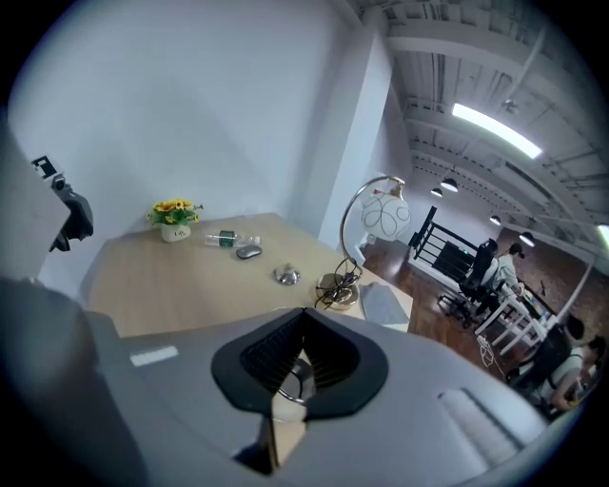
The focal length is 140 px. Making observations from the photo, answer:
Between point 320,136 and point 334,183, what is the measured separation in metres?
0.397

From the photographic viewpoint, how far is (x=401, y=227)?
0.309m

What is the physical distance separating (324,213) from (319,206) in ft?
0.241

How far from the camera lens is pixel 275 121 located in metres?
0.695

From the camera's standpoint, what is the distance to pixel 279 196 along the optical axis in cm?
101.7

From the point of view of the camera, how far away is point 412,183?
4.096m

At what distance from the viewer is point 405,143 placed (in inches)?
110.40

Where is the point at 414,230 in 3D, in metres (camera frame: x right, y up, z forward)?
(3.712, 0.335, 4.224)

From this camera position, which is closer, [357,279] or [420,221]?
[357,279]

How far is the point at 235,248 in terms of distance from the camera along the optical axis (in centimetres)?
56.0

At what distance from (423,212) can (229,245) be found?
549.6 centimetres

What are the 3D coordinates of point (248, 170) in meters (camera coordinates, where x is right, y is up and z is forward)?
(-0.327, 0.403, 0.751)

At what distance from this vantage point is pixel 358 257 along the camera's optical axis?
1539mm

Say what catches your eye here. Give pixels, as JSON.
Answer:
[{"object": "tea bag", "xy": [286, 423]}]

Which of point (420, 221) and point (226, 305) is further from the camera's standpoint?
point (420, 221)

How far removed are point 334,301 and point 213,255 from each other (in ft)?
1.514

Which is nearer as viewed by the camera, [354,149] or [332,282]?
[332,282]

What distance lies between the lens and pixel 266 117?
0.648 m
